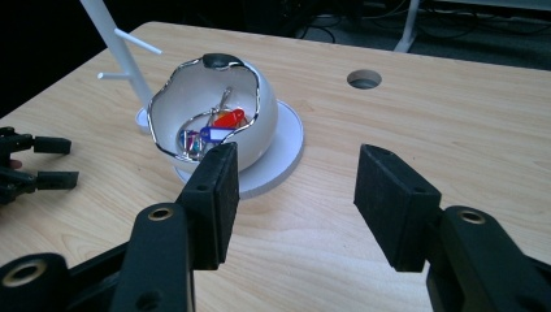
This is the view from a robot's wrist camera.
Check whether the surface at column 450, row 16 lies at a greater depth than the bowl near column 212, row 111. yes
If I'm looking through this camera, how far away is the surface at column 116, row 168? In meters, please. about 0.371m
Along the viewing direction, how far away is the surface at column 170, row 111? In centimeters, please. about 32.9cm
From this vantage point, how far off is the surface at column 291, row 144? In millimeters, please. about 335mm
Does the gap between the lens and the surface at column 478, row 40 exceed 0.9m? yes
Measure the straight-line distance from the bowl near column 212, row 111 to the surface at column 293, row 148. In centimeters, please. about 11.6cm
